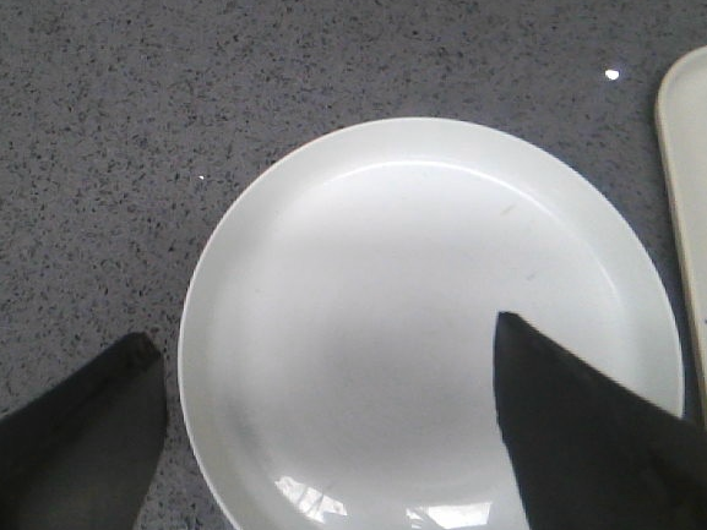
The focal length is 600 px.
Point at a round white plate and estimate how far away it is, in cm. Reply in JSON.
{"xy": [354, 278], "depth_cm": 25.5}
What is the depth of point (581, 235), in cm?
24.7
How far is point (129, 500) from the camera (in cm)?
9.3
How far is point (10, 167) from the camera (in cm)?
28.3
